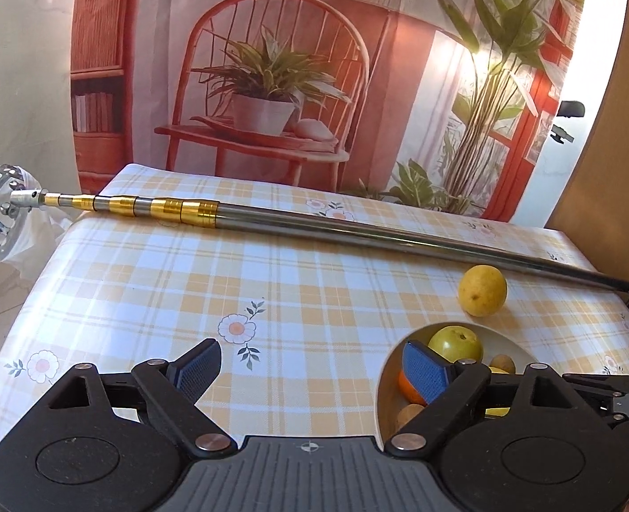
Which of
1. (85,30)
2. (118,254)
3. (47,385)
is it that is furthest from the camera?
(85,30)

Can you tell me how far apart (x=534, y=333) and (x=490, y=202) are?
559mm

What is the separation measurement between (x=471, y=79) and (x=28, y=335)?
868 millimetres

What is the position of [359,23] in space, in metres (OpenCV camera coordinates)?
(0.094, -0.477, 0.560)

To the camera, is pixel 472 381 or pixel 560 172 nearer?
pixel 472 381

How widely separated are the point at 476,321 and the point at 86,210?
0.472 m

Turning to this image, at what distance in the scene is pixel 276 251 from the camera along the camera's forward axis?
0.352m

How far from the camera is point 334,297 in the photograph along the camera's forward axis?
316 mm

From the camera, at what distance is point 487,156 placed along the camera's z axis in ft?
2.383

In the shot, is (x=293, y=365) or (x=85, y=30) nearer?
(x=293, y=365)

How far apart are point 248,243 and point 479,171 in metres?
0.660

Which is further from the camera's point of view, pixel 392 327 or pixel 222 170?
pixel 222 170

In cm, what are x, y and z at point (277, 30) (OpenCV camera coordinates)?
(-7.5, -46.5, 56.9)

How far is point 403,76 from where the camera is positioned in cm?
63.1

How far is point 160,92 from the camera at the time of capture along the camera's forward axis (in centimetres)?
63.7

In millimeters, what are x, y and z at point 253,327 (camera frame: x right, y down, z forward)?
(-50, 59, 268)

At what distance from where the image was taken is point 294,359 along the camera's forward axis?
25.1cm

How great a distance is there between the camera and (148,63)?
588 millimetres

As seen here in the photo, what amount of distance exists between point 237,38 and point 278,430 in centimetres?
69.7

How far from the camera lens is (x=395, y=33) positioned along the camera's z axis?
56.9cm

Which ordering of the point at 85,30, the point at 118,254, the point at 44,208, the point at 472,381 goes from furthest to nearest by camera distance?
the point at 85,30
the point at 44,208
the point at 118,254
the point at 472,381

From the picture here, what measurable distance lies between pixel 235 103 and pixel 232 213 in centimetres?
44.1

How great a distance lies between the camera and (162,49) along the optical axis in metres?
0.573
